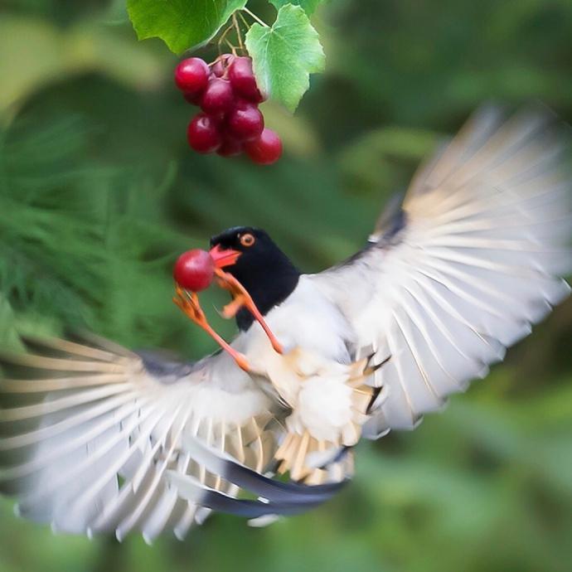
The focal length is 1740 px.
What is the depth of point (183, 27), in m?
0.960
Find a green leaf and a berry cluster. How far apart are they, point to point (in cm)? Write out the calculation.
Green leaf: pixel (286, 55), depth: about 92.8 cm
Berry cluster: pixel (226, 109), depth: about 101.7 cm
Offset in the image plane: about 4.0 cm
Depth offset = 101.7 - 92.8 = 8.9 cm
Distance = sqrt(offset in the image plane^2 + depth offset^2) = sqrt(4.0^2 + 8.9^2) = 9.8 cm
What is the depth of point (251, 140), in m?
1.035
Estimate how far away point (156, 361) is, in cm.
119.6
